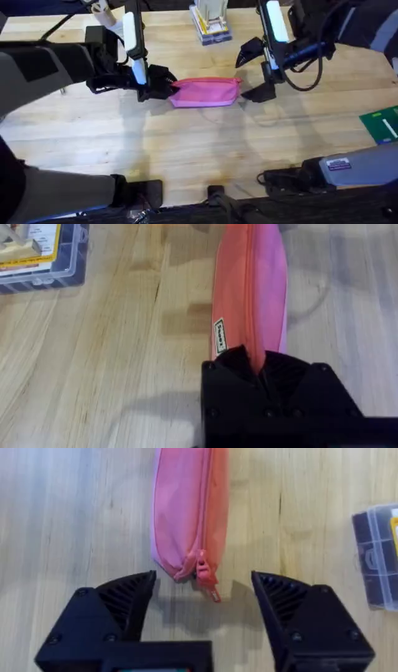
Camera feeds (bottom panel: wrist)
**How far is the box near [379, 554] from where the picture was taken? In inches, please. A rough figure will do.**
11 in

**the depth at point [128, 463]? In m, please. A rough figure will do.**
0.27 m

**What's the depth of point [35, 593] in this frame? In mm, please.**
250 mm

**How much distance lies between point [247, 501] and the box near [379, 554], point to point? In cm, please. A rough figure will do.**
18 cm

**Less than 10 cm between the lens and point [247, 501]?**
no

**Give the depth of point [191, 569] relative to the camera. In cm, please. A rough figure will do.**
20 cm

